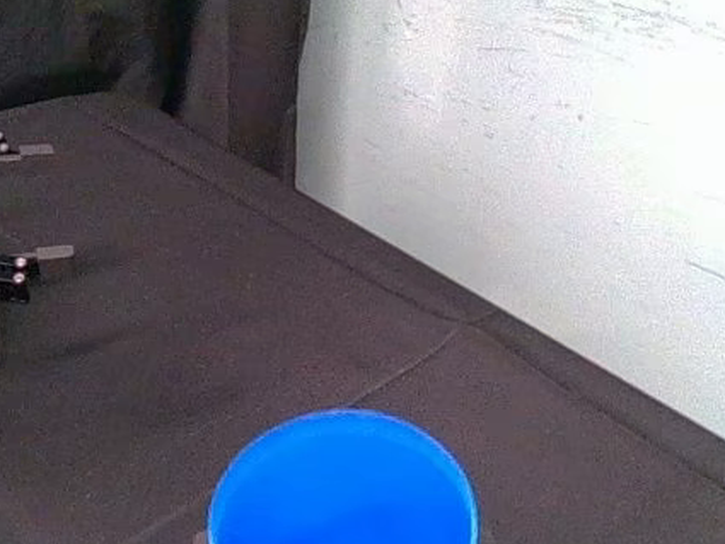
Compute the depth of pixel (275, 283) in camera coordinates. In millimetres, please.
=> 506 millimetres.
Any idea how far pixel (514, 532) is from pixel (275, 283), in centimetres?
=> 25.3 centimetres.
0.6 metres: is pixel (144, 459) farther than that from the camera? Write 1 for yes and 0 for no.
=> 0
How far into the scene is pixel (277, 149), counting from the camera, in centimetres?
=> 85.5 centimetres.
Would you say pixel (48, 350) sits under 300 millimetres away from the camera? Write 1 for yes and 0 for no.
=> 0
